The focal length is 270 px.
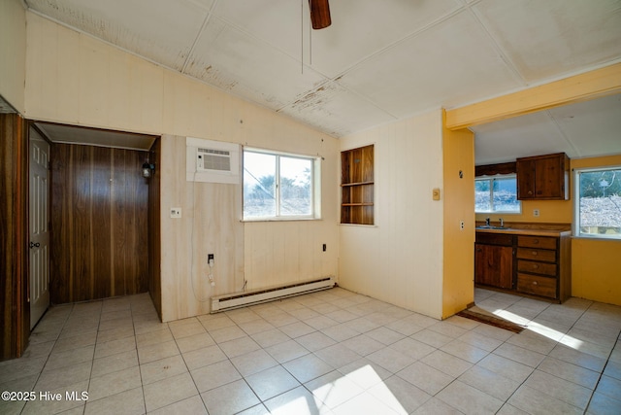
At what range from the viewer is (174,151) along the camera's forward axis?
10.6 ft

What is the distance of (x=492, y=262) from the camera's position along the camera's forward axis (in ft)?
14.5

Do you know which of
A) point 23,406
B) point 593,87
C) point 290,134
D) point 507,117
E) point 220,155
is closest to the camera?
point 23,406

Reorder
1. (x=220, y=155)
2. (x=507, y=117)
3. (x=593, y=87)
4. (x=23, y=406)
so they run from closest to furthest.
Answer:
(x=23, y=406)
(x=593, y=87)
(x=507, y=117)
(x=220, y=155)

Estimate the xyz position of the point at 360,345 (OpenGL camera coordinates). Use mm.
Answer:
(485, -1338, -2627)

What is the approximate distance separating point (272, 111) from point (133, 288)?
3460mm

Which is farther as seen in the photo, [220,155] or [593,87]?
[220,155]

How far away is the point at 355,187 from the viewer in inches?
182

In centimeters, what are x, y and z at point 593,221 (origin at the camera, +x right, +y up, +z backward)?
(425, -20, -406)

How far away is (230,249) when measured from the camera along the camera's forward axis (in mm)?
3594

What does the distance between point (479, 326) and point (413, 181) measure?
183cm

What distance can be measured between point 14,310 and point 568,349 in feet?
16.5

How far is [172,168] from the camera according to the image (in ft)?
10.6

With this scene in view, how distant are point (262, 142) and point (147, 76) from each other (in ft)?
4.92

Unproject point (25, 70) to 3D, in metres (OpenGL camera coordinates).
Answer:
(-2.59, 1.24, -2.46)

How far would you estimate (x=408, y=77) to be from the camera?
2740mm

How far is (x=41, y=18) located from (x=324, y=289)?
15.0 ft

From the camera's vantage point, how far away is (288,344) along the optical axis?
2.65 metres

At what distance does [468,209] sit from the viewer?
3.66 metres

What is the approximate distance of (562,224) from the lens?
13.9ft

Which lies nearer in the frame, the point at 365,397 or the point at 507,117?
the point at 365,397

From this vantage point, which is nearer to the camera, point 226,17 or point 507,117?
point 226,17

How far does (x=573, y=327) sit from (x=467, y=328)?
1224 mm
